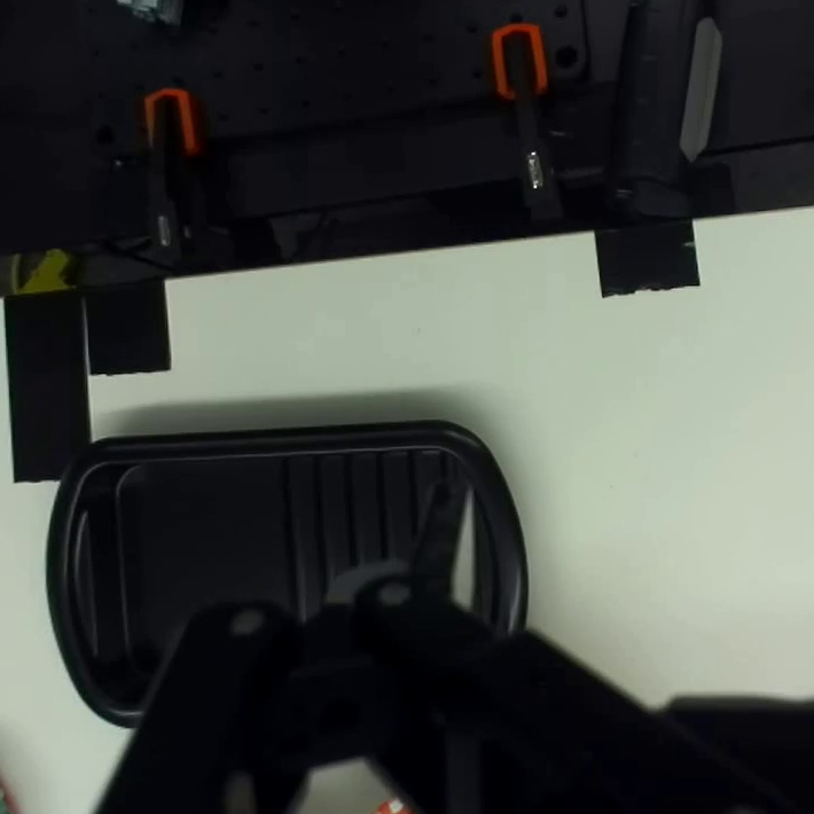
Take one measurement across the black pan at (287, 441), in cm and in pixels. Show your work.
Actual size ≈ 25.8 cm
Opposite edges: (49, 600), (508, 486)
Size in the image = √((508 − 49)² + (600 − 486)²) = 473 px
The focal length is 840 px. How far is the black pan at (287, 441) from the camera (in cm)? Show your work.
Distance = focal length × actual size / size in the image = 840 × 25.8 / 473 = 45.8 cm
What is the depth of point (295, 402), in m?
0.471
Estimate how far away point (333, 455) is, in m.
0.461
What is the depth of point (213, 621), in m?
0.107
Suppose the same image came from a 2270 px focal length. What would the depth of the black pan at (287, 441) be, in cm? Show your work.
Distance = focal length × actual size / size in the image = 2270 × 25.8 / 473 = 123.8 cm
